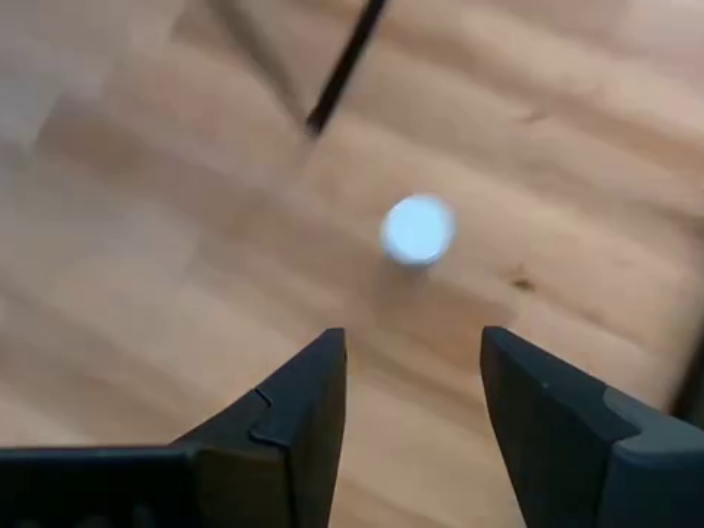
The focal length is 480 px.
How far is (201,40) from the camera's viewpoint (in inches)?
10.86

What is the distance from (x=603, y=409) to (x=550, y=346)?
7.34 inches

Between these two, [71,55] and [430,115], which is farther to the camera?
[71,55]

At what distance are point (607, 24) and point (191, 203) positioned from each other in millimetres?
247

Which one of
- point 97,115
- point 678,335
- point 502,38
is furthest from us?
point 97,115

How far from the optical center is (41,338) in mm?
273

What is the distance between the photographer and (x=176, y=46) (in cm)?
27.8

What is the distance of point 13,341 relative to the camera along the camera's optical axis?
0.902 ft

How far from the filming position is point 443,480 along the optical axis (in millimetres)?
239

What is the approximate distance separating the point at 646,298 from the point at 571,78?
0.401 feet

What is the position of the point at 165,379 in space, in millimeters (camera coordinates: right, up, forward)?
(-101, -62, 262)

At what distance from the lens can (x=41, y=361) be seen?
27.2 centimetres

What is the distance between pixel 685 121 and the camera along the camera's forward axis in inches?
9.37

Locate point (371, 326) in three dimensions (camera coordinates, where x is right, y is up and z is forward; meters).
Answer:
(0.011, -0.033, 0.250)

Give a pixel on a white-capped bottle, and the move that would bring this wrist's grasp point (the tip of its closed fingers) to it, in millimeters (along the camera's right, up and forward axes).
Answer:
(417,229), offset (10, 32, 79)

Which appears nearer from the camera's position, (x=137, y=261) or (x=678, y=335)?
(x=678, y=335)

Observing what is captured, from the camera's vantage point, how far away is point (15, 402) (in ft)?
0.891

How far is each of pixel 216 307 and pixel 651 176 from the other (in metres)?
0.240
